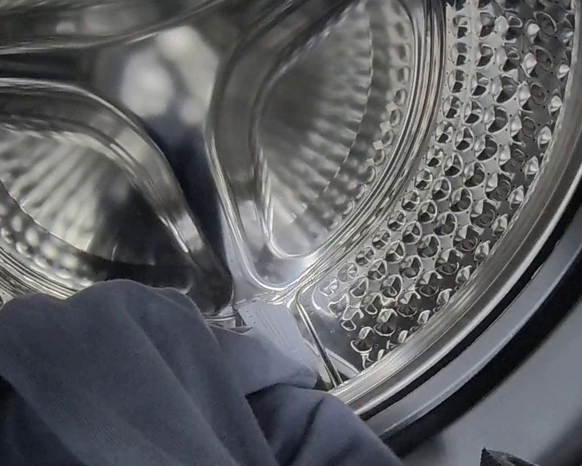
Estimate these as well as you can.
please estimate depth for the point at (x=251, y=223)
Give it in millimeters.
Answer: 289 millimeters or so.
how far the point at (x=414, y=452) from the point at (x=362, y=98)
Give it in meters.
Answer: Roughly 0.295 meters.
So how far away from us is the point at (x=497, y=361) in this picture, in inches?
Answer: 3.6 inches.
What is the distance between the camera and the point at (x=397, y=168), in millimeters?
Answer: That's 281 millimeters.
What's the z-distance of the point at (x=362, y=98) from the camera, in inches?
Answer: Roughly 11.0 inches from the viewpoint.
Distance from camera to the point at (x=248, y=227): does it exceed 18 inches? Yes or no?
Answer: No
